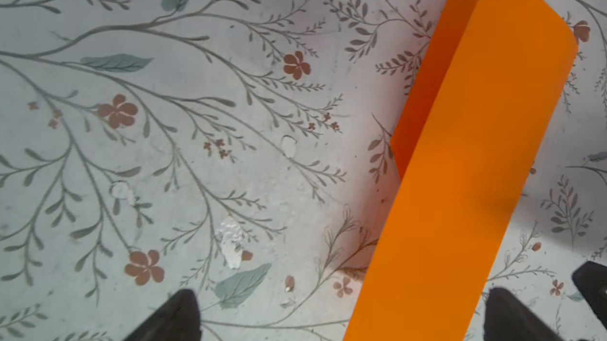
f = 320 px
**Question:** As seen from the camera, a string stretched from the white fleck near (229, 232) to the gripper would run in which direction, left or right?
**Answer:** right

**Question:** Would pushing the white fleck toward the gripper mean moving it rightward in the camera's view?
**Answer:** yes

